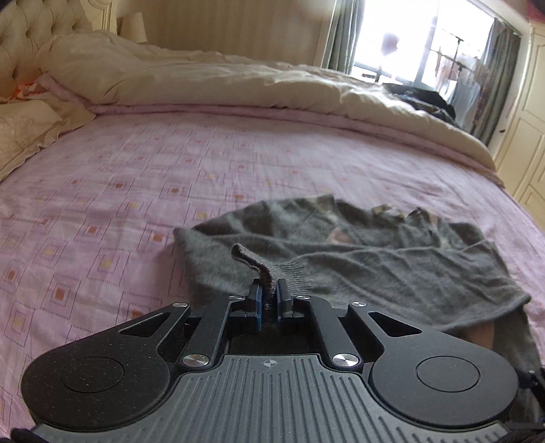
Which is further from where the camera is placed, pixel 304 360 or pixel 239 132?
pixel 239 132

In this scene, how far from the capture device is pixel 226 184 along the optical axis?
1.044 feet

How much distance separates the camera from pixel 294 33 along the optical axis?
1.55 meters

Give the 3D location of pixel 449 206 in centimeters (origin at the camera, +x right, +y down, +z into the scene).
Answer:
(34.2, -4.0, 39.3)

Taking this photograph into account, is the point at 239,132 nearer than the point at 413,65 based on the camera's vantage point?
Yes

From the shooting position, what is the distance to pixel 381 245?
0.872 ft

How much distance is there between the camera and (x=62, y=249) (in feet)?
0.63

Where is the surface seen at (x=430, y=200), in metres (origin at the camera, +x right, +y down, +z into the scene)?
(0.293, -0.050, 0.392)

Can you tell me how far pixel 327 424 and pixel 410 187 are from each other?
462mm

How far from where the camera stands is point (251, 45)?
5.508 feet

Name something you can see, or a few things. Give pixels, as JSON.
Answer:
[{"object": "sweater", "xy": [254, 261]}, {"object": "cream wardrobe", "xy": [528, 136]}]

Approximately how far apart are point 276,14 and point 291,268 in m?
2.12

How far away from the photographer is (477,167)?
0.68 meters

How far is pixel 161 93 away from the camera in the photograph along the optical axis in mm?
504

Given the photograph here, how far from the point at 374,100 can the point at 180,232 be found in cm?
66.1

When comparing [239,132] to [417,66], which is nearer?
[239,132]

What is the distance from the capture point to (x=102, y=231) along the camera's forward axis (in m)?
0.22

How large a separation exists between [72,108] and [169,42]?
189.1 cm
